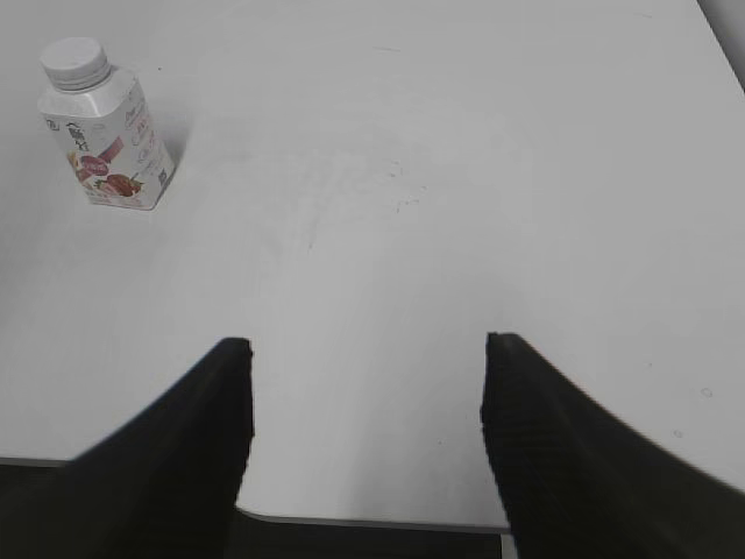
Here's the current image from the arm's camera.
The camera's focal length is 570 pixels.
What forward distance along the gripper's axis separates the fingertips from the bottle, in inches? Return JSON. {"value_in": 11.8}
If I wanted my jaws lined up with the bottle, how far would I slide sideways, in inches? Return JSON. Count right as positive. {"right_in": -7.1}
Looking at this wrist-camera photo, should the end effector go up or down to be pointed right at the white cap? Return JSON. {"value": "up"}
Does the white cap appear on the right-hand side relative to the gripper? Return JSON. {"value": false}
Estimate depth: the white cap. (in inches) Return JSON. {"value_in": 14.7}
